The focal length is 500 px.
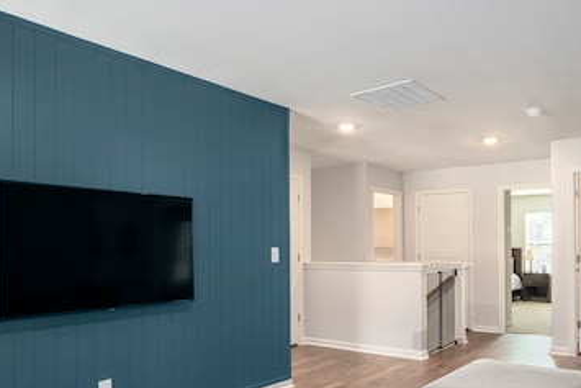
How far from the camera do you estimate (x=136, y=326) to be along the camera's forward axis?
10.7 ft

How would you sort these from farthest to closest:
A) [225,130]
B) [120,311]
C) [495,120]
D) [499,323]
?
[499,323] → [495,120] → [225,130] → [120,311]

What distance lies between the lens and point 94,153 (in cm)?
318

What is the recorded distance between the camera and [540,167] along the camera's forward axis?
6.69m

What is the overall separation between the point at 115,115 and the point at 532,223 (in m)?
10.1

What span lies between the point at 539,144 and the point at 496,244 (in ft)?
5.70

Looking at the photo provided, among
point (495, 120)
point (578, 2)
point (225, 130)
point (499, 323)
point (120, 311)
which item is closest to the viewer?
point (578, 2)

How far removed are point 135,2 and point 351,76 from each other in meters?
1.54

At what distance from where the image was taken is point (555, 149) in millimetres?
5498

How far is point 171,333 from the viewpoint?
3.43m

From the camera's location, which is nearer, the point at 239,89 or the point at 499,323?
the point at 239,89

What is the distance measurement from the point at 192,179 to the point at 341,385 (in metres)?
2.17

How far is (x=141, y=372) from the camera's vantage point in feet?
10.6

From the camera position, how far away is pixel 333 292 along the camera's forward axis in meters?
5.93

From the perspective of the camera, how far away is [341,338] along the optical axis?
19.1 ft

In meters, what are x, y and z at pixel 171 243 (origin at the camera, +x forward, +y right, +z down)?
(3.42, -0.79, 0.34)

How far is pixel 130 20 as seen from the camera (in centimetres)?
290

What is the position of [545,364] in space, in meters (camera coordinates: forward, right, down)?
(4.68, 2.60, 1.73)

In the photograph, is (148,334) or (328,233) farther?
(328,233)

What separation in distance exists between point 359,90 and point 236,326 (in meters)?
2.08

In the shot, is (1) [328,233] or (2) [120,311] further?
(1) [328,233]

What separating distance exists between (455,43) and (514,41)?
0.35 m

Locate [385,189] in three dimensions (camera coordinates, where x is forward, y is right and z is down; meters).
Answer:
(7.56, 1.48, -0.06)
